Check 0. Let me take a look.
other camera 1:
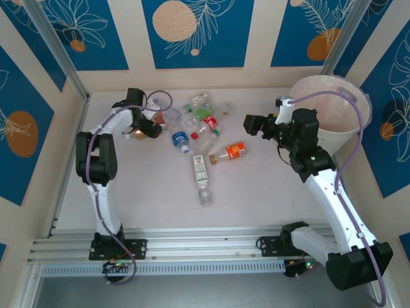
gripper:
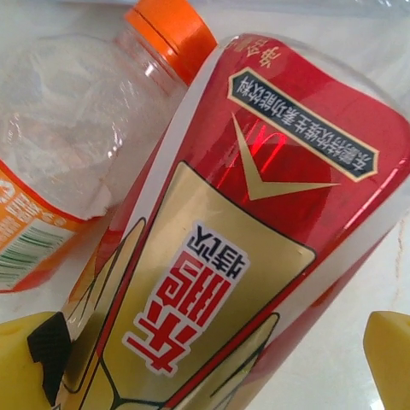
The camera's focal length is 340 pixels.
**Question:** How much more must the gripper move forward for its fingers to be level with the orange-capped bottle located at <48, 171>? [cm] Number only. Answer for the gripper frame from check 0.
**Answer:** 1.7

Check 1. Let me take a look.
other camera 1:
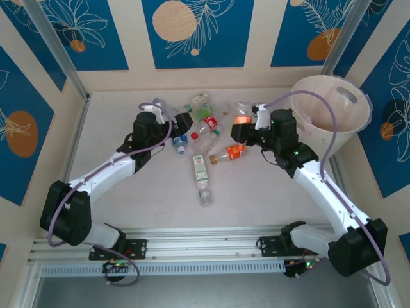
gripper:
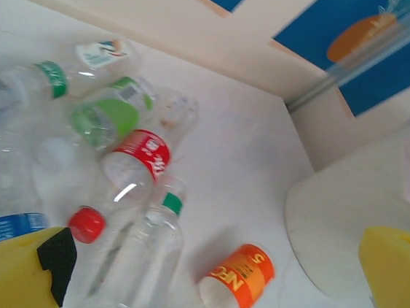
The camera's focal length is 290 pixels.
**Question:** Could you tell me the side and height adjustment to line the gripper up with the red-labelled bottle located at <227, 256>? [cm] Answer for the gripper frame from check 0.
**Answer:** right by 0.2 and up by 3.1

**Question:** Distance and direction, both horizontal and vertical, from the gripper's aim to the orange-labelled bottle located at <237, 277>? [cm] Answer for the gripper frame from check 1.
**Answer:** right by 2.5 and down by 20.3

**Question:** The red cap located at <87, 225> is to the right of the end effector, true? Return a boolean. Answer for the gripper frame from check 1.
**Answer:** false

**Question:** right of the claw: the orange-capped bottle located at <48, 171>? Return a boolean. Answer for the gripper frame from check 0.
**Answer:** false

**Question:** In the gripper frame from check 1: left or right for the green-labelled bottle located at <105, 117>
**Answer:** left

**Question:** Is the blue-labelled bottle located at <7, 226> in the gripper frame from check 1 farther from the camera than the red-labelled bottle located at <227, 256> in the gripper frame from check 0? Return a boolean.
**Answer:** true

